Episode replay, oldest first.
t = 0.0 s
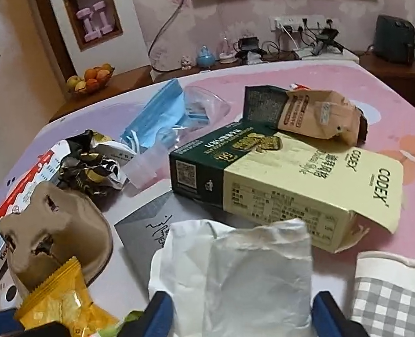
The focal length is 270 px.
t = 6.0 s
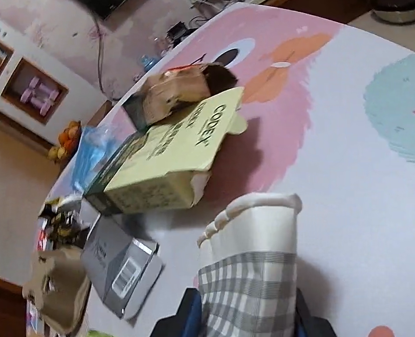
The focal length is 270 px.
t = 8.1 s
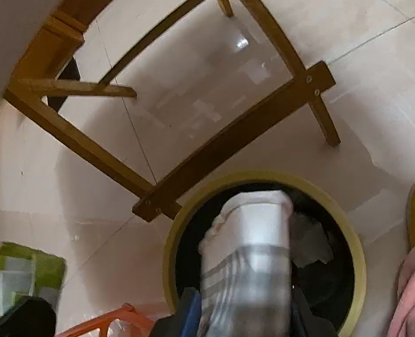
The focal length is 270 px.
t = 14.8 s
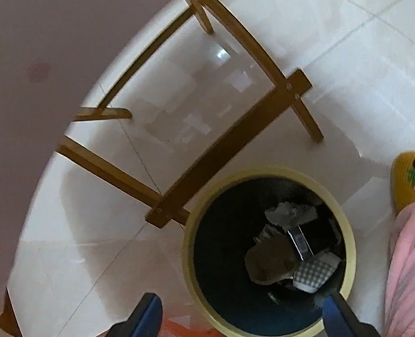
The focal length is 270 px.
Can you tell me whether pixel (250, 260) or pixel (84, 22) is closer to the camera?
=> pixel (84, 22)
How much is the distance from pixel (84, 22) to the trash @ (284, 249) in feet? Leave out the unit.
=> 1.5
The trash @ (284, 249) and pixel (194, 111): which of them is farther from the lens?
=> pixel (194, 111)
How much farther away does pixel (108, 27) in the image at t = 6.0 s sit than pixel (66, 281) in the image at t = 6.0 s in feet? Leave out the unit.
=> 3.6
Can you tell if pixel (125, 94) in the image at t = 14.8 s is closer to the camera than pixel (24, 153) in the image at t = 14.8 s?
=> Nope.
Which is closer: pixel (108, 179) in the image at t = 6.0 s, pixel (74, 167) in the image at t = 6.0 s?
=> pixel (108, 179) in the image at t = 6.0 s
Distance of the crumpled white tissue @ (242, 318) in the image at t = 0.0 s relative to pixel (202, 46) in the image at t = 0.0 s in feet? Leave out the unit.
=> 5.2
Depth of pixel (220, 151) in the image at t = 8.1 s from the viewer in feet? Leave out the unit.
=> 1.4
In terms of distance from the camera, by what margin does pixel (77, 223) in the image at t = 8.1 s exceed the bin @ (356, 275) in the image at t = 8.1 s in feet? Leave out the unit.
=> 2.1
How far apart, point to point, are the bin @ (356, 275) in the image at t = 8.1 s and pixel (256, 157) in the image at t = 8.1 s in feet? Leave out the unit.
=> 1.2
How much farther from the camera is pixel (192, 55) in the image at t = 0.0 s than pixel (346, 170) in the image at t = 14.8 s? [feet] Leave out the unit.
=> 3.4
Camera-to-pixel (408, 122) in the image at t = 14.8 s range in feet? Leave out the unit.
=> 1.5
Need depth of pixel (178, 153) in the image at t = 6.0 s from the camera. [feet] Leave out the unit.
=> 0.6
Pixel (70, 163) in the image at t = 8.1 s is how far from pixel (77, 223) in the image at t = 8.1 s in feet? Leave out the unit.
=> 0.8
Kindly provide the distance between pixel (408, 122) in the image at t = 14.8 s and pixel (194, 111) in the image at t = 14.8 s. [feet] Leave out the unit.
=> 1.7
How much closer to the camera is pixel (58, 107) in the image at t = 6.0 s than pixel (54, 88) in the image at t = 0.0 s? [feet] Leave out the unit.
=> 4.0
